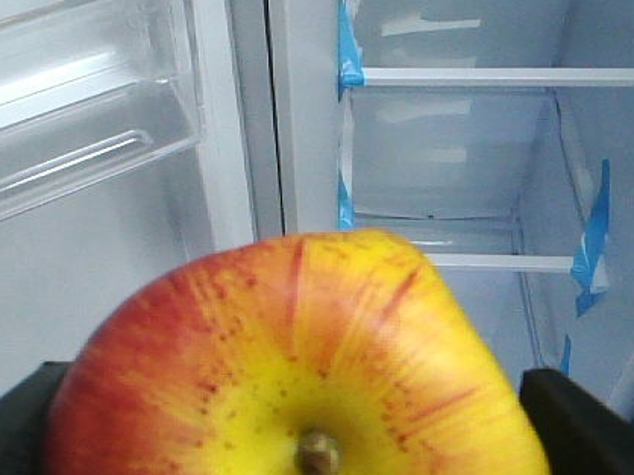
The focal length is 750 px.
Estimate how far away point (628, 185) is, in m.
0.759
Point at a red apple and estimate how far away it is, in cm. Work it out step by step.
Location: (298, 448)
Edge pixels: (49, 425), (528, 425)
Size in pixels = 528 - 49 = 479 px
Real size ≈ 6.1 cm
Depth = focal length · real size / size in pixels = 750 · 6.1 / 479 = 9.6 cm
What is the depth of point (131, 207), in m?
0.444
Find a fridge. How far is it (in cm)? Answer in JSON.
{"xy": [475, 78], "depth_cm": 65.3}
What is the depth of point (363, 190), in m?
1.211
